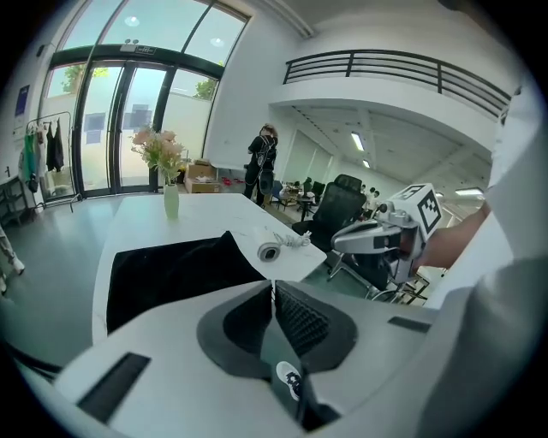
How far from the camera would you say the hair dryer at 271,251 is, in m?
0.364 m

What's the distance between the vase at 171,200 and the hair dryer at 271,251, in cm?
39.7 cm

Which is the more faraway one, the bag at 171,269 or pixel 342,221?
Pixel 342,221

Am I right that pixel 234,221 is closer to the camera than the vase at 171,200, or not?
No

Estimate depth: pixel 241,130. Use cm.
246.3 cm

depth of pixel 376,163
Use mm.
3840 mm

